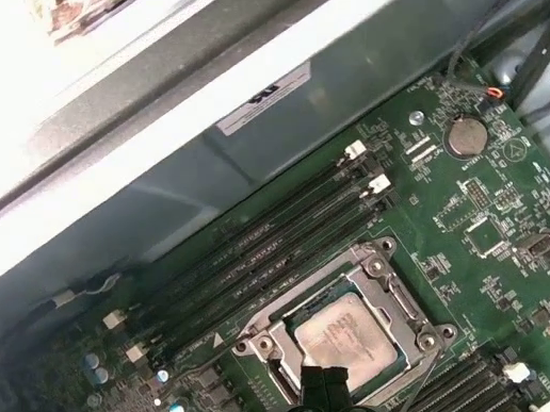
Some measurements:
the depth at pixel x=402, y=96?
22.5 cm

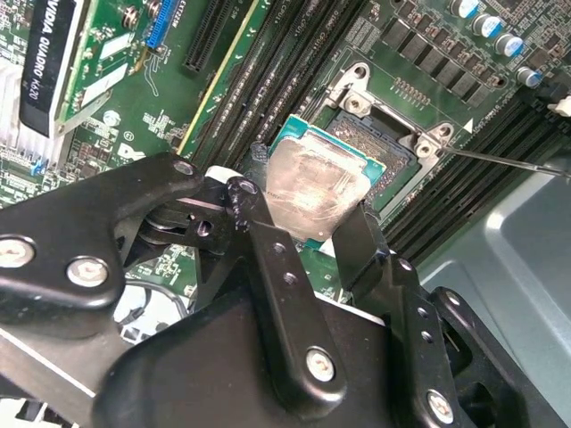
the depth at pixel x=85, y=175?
19.3 cm

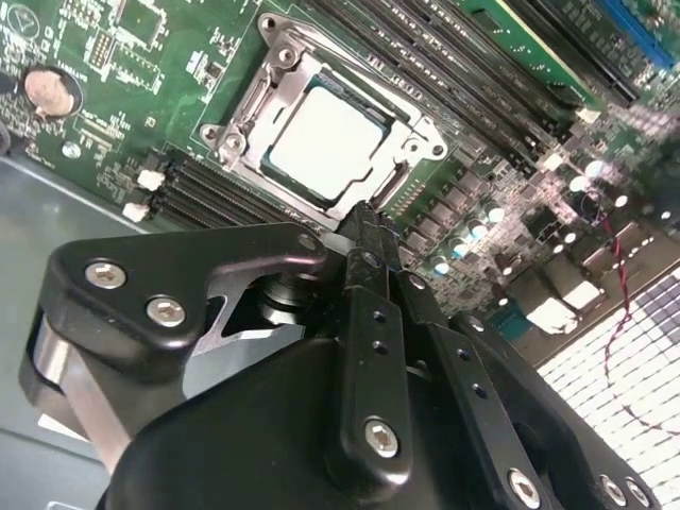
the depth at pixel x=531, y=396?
9.5 cm

